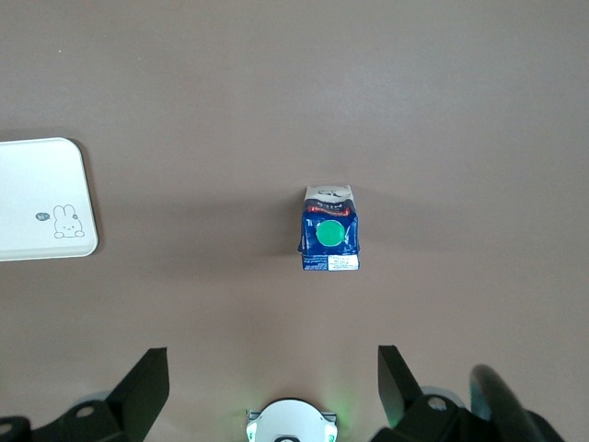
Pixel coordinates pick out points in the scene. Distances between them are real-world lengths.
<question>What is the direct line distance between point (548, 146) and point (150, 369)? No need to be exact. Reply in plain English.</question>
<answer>Point (548, 146) and point (150, 369) are 27 inches apart.</answer>
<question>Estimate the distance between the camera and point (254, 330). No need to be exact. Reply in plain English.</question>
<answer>The depth of point (254, 330) is 28 inches.</answer>
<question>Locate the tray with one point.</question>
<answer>(41, 198)</answer>
